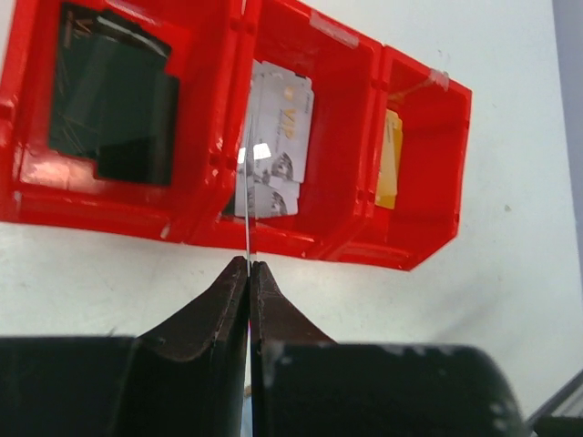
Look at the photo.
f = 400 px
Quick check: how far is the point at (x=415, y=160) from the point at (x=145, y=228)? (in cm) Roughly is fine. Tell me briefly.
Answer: roughly 28 cm
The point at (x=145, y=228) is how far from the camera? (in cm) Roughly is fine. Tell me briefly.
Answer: Somewhere near 26 cm.
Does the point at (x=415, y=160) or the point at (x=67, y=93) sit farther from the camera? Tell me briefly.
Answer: The farther one is the point at (x=415, y=160).
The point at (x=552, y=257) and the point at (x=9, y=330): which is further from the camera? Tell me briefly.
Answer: My answer is the point at (x=552, y=257).
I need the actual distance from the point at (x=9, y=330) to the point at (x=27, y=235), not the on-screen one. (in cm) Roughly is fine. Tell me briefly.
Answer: Estimated: 6 cm.
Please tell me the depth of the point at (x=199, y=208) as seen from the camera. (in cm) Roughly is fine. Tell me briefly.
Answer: About 26 cm from the camera.
